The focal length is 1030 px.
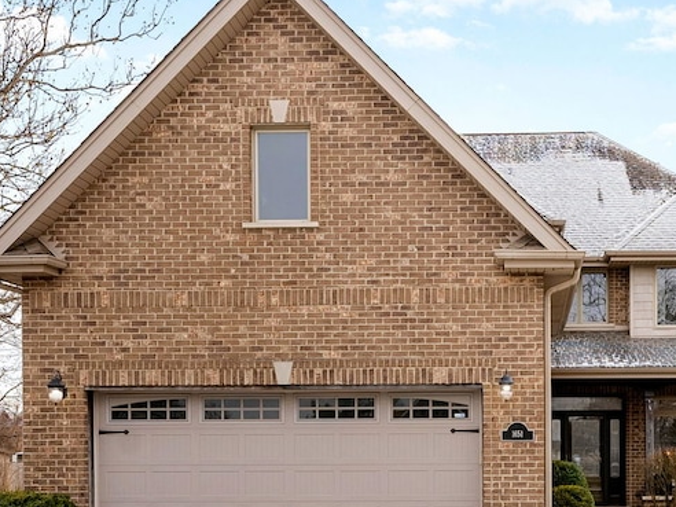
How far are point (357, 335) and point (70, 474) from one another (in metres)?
3.80

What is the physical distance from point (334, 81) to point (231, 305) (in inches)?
116

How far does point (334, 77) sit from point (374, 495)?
5.02 metres

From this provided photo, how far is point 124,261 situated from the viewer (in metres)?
12.8

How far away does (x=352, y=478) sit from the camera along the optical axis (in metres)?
12.2

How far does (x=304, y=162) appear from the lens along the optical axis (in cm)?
1273

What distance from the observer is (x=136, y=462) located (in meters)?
12.7

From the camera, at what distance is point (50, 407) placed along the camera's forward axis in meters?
12.8

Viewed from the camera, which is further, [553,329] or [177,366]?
[553,329]

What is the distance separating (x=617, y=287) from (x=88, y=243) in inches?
471

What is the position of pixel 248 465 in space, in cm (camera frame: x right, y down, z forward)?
(-107, 255, 1249)

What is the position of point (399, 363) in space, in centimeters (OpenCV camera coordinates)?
(72, 129, 1211)

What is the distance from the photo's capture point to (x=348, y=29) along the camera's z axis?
1245 centimetres

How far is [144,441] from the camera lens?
41.8 feet

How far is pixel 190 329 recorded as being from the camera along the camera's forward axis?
12566 mm

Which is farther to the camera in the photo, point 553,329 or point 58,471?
point 553,329

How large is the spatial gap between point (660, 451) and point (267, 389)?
10255 mm

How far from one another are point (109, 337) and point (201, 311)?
114 cm

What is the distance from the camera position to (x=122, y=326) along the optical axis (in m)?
12.7

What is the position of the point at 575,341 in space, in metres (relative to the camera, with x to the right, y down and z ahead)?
(4.82, 1.78, 20.61)

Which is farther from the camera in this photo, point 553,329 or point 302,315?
point 553,329
